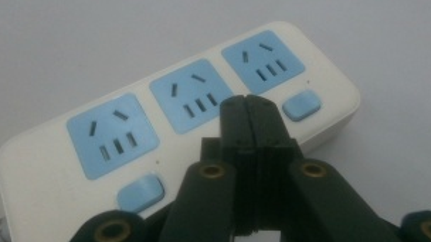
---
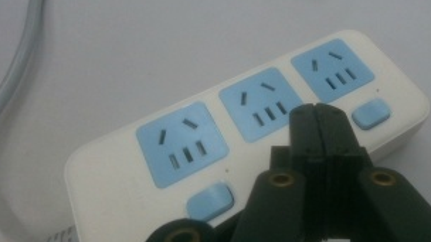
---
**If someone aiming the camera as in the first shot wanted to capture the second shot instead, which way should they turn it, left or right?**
left

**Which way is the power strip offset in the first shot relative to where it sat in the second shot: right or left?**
left

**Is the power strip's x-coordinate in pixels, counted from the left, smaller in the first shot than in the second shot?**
yes

